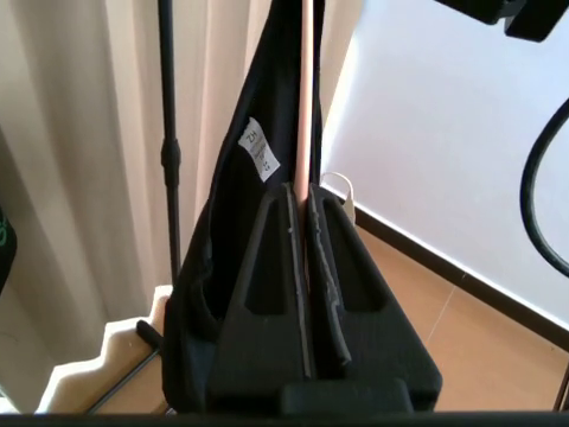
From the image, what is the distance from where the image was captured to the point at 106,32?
654 millimetres

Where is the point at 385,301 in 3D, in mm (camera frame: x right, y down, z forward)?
(22, 19, 85)

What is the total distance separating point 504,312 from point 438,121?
2.575 feet

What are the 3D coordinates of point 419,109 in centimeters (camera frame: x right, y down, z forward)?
(46.4, -36.0, 135.5)

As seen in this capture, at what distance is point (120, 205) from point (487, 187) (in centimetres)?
116.4

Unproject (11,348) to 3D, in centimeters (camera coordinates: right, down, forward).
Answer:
(-62.0, 30.6, 84.7)

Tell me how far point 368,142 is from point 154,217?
89.2 cm

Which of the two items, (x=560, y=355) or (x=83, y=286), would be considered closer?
(x=83, y=286)

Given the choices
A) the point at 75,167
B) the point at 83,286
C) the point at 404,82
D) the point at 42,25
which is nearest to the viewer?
the point at 42,25

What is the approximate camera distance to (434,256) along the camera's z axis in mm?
1584

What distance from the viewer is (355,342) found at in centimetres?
7.6

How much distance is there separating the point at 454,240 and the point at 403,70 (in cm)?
66.3

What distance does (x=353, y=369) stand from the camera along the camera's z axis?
71mm

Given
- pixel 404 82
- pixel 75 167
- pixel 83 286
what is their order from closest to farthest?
1. pixel 75 167
2. pixel 83 286
3. pixel 404 82

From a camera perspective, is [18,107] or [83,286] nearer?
[18,107]

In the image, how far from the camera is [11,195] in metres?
0.639

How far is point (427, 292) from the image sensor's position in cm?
153.9

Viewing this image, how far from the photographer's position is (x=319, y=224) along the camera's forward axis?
0.107 meters

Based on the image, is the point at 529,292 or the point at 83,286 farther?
the point at 529,292

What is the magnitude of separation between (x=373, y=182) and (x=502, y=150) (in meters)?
0.487

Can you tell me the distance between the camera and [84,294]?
3.181ft

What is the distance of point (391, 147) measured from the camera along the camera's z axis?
1484mm

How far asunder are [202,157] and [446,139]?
83.5cm
